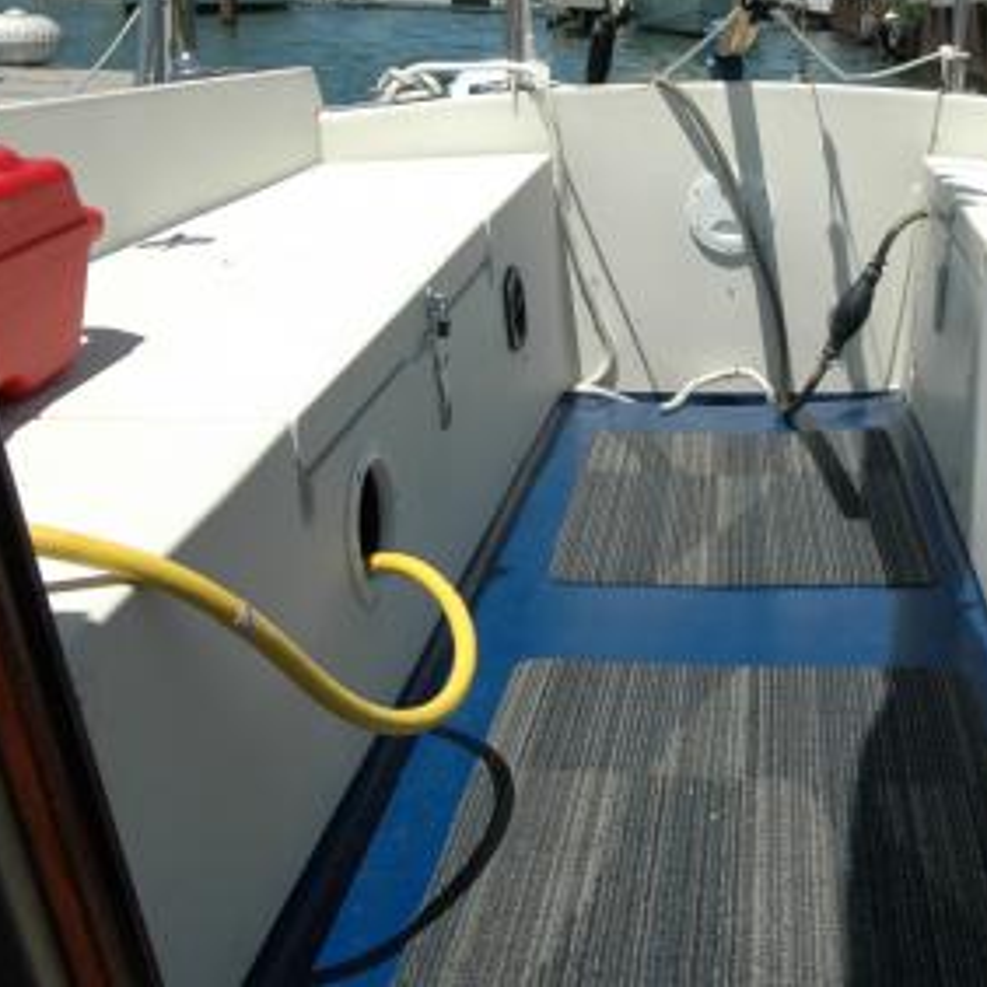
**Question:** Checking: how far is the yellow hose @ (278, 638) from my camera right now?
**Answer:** 127.4 centimeters.

